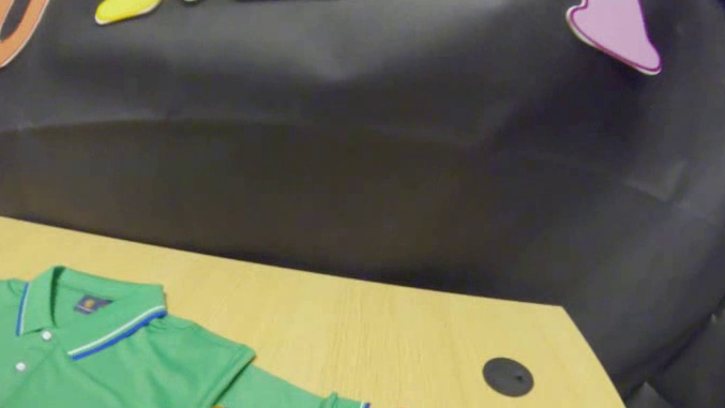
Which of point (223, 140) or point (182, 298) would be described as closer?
point (182, 298)

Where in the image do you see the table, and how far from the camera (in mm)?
(377,340), 295 mm

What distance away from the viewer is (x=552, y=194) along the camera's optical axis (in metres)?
0.359

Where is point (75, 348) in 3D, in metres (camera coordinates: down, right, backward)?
(0.129, -0.244, -0.190)

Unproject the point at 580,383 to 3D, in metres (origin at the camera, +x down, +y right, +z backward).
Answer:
(0.189, 0.237, -0.253)

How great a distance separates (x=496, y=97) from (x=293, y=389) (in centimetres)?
36.1

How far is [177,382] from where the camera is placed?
0.197 meters

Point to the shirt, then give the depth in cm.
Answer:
(56, 382), 14.2 cm

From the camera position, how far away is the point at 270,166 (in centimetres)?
36.2

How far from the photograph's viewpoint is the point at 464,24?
11.82 inches

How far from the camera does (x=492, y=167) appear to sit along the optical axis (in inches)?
14.01

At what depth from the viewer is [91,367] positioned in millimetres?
178

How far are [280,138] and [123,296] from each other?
0.249 meters

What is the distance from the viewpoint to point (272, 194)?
1.232 feet

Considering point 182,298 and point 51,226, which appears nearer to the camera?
point 182,298

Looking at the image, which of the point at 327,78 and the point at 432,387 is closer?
the point at 432,387

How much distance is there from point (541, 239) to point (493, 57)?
24.3 cm

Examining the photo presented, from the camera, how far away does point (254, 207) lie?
15.03 inches

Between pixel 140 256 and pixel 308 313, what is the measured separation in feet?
0.783
